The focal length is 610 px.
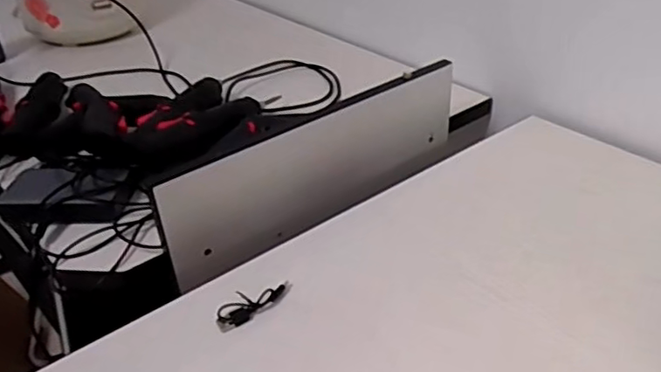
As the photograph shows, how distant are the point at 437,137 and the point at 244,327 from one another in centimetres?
39.2

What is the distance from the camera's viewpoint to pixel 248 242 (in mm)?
657

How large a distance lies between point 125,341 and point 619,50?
653 mm

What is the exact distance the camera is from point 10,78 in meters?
1.004

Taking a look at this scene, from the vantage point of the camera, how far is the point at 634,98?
0.744 metres

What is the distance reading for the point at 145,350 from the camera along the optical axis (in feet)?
1.769

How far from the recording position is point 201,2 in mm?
1313

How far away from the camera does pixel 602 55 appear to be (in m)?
0.775

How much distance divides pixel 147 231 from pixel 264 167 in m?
0.140

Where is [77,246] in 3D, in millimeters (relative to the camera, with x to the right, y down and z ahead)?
(-255, 61, 623)

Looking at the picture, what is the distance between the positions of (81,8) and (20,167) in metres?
0.482

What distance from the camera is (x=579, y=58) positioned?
807 mm

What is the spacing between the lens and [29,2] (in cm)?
105.9

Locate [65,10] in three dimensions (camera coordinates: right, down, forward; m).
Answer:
(-0.468, -0.310, 1.091)

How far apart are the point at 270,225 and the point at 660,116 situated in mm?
472

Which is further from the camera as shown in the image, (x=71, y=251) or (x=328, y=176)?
(x=328, y=176)

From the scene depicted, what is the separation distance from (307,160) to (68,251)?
0.842 ft

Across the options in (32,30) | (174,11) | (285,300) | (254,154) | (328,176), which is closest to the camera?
(285,300)

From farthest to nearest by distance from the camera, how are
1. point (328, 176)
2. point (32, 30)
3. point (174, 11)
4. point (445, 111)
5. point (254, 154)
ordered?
1. point (174, 11)
2. point (32, 30)
3. point (445, 111)
4. point (328, 176)
5. point (254, 154)

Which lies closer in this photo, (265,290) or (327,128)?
(265,290)

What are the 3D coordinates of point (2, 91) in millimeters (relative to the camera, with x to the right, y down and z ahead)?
(-480, -138, 905)

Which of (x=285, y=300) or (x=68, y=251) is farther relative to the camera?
(x=68, y=251)

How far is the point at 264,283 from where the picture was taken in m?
0.558
